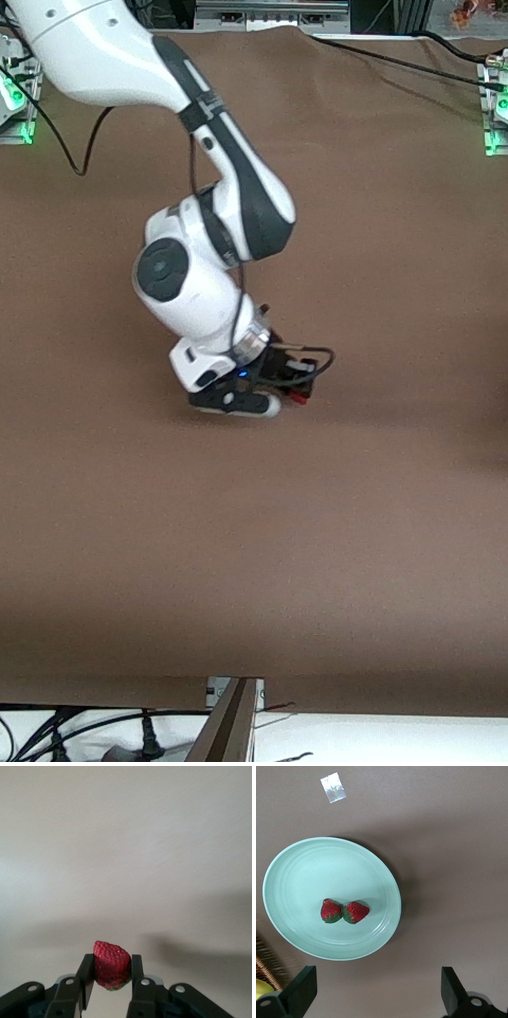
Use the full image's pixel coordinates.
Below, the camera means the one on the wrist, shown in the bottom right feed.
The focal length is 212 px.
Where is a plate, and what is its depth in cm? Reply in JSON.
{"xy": [304, 875], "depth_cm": 30.9}
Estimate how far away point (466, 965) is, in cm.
37.8
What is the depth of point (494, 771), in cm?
25.7
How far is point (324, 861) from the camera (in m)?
0.300
